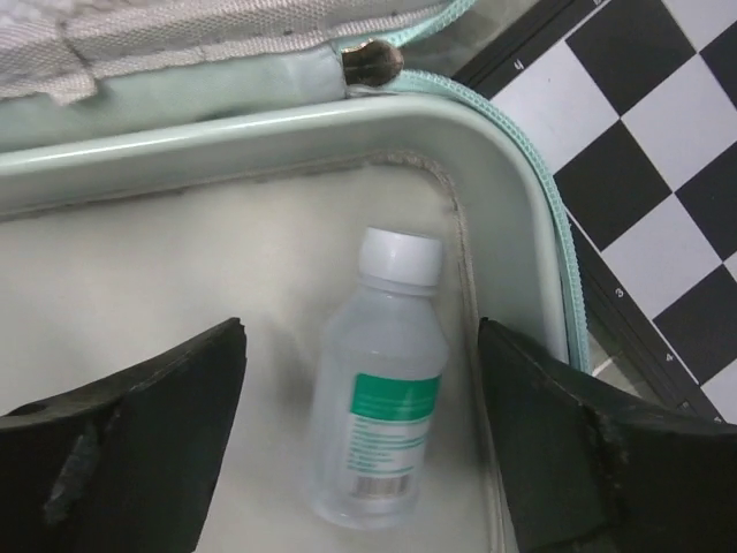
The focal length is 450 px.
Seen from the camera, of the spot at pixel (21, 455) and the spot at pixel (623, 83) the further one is the spot at pixel (623, 83).
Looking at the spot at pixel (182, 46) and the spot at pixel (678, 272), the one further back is the spot at pixel (678, 272).
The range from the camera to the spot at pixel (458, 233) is 176 millimetres.
